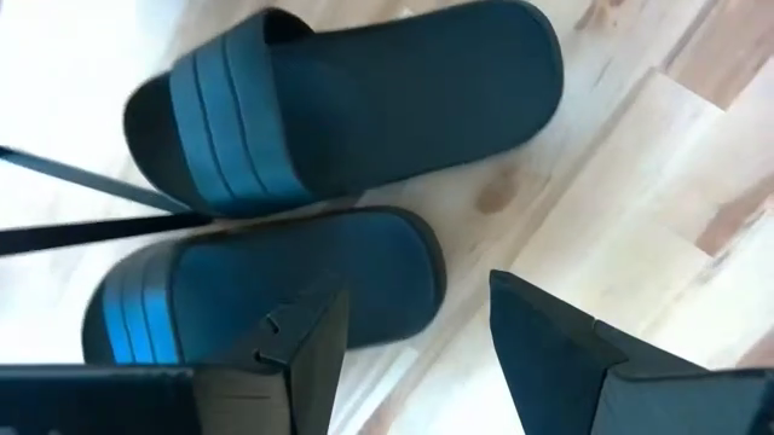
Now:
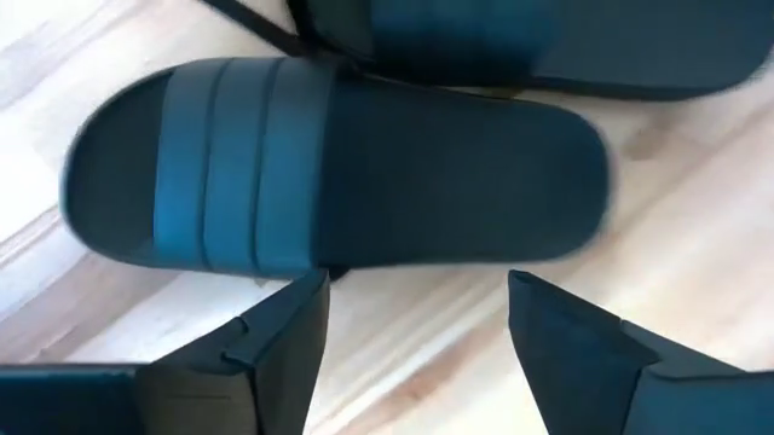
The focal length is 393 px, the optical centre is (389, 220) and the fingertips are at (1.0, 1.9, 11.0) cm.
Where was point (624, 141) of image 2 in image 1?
[474, 199]
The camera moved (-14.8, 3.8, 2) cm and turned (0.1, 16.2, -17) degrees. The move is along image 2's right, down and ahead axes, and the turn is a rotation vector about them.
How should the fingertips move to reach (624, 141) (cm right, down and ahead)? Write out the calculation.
Match in image 1: (474, 199)
Lens distortion: small
Corrected for the turn = (474, 199) rotated by (-0.1, -16.2, 17) degrees = (365, 209)
Shift in x = 365 − 624 = -259 px
Pixels from centre = 365 − 389 = -24 px
Depth = (focal length × move right − pixels from centre × move ahead) ÷ shift = (393 × (-14.8) − (-24) × 2) ÷ (-259) = (-5816.4 − (-48)) ÷ (-259) = -5768.4 ÷ (-259) = 22.3 cm
Right of the camera ≈ 13.5 cm
Down from the camera ≈ -4.5 cm
Offset = (right, down, depth) − fingertips = (13.5, -4.5, 22.3) − (1.0, 1.9, 11.0) = (12.5, -6.4, 11.3) cm
If I closed now, would that point be between the fingertips? no
